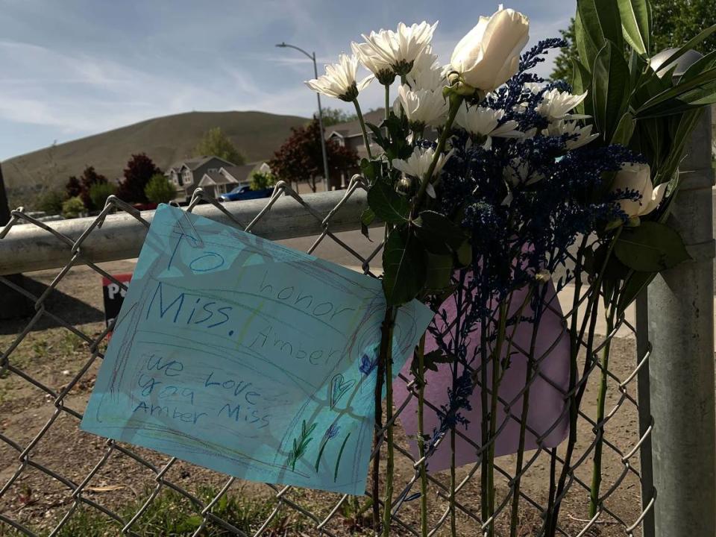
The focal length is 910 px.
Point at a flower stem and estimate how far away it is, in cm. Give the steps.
Pixel: (379, 409)
Edges: (374, 529), (388, 306)
Apparent size = sqrt((388 - 374)**2 + (529 - 306)**2) = 223 px
Physical size ~ 21.2 cm
Depth = focal length * physical size / apparent size = 910 * 21.2 / 223 = 86.5 cm
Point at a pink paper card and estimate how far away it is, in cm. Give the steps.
Pixel: (508, 391)
Edges: (411, 442), (567, 348)
Apparent size = sqrt((567 - 411)**2 + (442 - 348)**2) = 182 px
Physical size ~ 19.9 cm
Depth = focal length * physical size / apparent size = 910 * 19.9 / 182 = 99.5 cm
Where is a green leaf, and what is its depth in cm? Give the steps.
Pixel: (610, 89)
Edges: (608, 140), (611, 43)
Apparent size = sqrt((611 - 608)**2 + (140 - 43)**2) = 97 px
Physical size ~ 9.3 cm
Depth = focal length * physical size / apparent size = 910 * 9.3 / 97 = 87.2 cm
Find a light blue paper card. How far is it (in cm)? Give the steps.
Pixel: (248, 357)
Edges: (117, 321), (371, 393)
Apparent size = sqrt((371 - 117)**2 + (393 - 321)**2) = 264 px
Physical size ~ 23.7 cm
Depth = focal length * physical size / apparent size = 910 * 23.7 / 264 = 81.7 cm
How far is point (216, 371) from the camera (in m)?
0.809
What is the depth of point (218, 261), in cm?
80.6
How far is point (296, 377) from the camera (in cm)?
83.0
